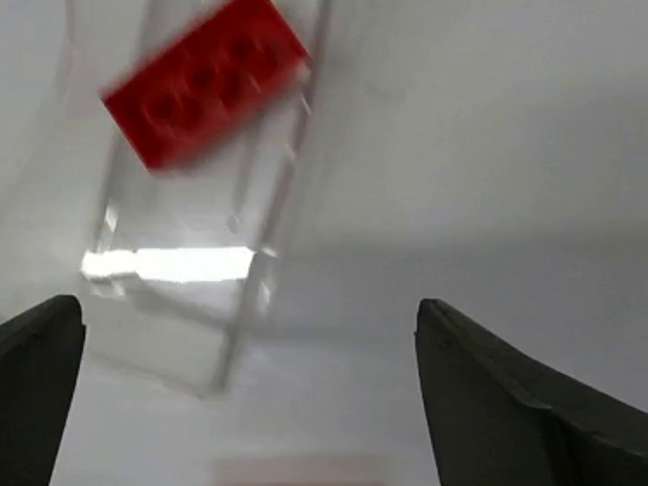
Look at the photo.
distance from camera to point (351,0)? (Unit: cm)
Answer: Roughly 22.9cm
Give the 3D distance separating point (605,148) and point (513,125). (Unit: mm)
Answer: Roughly 29mm
